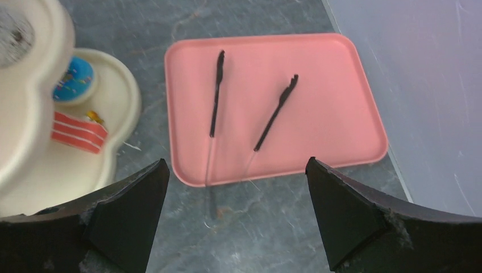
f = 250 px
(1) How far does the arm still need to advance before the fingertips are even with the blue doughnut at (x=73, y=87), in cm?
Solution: 16.2
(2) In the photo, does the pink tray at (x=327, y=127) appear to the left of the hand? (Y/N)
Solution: N.
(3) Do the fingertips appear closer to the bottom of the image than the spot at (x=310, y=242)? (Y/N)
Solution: N.
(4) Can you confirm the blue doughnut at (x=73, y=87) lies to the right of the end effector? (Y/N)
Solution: N.
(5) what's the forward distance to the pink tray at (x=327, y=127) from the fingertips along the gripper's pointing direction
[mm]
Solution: 158
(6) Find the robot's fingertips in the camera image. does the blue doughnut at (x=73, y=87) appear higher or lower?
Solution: Higher.
